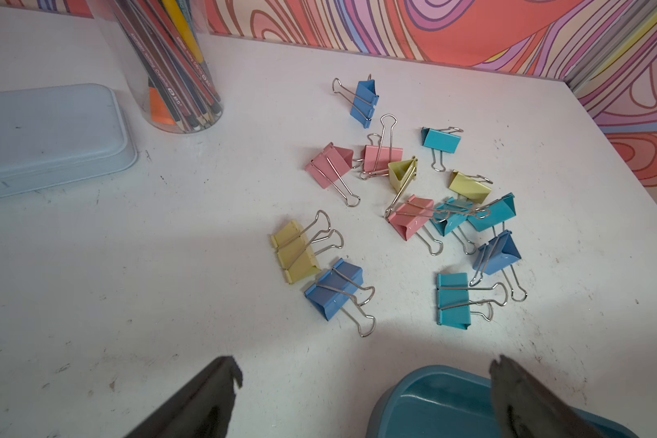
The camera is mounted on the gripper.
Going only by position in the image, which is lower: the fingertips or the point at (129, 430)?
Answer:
The point at (129, 430)
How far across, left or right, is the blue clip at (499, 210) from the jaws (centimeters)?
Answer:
16.3 to the right
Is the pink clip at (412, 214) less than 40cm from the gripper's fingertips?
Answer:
Yes
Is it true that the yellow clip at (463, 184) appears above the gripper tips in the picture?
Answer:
Yes
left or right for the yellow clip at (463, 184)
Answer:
right
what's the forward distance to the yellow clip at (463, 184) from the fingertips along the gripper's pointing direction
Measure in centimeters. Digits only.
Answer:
28.6
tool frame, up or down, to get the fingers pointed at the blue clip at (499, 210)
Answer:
down
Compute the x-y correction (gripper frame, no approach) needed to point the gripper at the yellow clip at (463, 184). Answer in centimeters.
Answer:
13.9 to the right, then 3.9 down
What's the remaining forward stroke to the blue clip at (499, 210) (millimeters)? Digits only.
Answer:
229
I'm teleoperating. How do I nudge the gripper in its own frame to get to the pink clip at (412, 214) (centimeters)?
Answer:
6.1 to the right, then 5.1 down, then 22.3 forward
